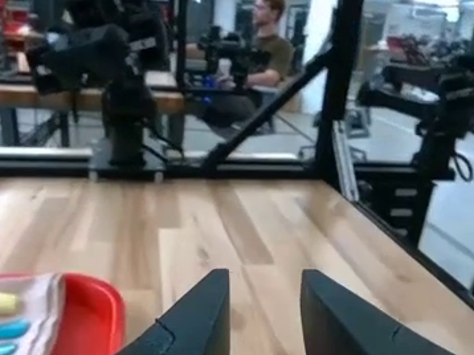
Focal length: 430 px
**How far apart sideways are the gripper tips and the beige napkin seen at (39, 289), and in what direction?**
18.4 cm left.

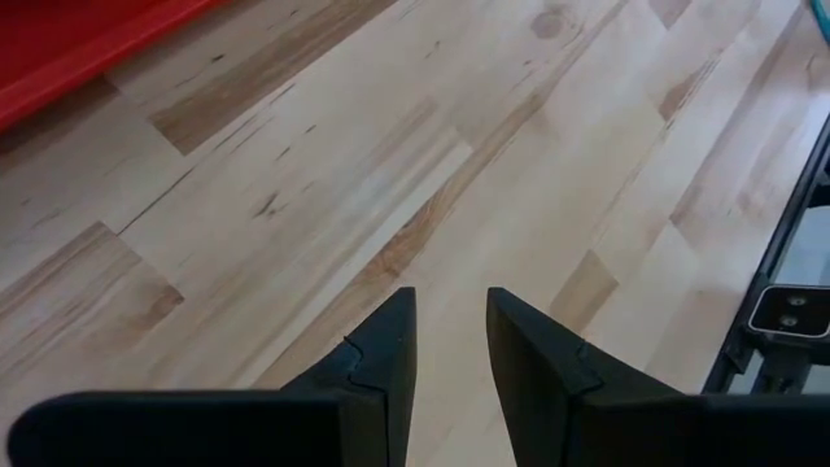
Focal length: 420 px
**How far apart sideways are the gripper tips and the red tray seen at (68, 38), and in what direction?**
14.8 cm left.

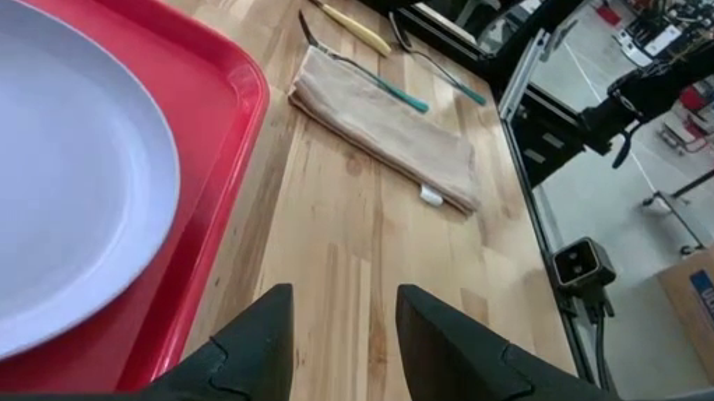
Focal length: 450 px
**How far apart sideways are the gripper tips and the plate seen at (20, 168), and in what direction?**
17.7 cm left.

